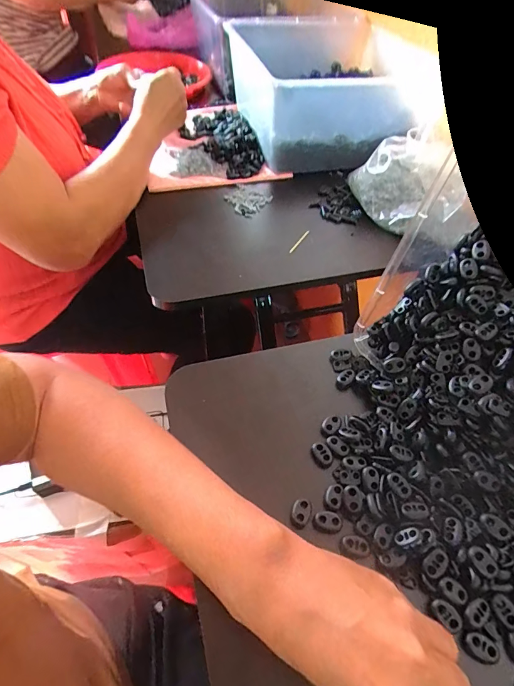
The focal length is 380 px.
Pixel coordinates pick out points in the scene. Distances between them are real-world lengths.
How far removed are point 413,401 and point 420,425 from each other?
0.075ft

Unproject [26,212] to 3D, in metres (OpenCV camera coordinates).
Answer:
(-0.280, -0.159, 0.467)

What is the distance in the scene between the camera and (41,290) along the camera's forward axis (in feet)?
2.10

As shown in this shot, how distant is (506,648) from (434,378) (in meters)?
0.20

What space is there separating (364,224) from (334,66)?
0.42m

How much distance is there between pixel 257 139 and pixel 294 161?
3.65 inches

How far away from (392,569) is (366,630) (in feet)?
0.31

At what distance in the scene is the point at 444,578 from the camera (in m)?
0.28

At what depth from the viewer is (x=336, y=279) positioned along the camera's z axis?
19.90 inches

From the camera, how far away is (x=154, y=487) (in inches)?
9.51

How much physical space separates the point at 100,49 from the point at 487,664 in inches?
53.47

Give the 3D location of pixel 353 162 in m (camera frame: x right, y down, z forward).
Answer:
(0.164, -0.306, 0.648)

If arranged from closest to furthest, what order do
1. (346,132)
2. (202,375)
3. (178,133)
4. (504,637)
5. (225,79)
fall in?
(504,637), (202,375), (346,132), (178,133), (225,79)

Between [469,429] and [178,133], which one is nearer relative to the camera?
[469,429]

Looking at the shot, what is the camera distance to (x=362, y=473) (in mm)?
325

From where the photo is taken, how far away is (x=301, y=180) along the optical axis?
0.64m

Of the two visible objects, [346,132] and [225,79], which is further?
[225,79]

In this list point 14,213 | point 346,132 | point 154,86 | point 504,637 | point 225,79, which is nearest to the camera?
point 504,637

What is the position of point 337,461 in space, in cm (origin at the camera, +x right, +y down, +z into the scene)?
(7.2, 10.5, 34.1)

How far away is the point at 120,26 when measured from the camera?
1186 mm

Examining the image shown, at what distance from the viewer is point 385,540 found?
0.29 metres

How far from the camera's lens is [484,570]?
273mm
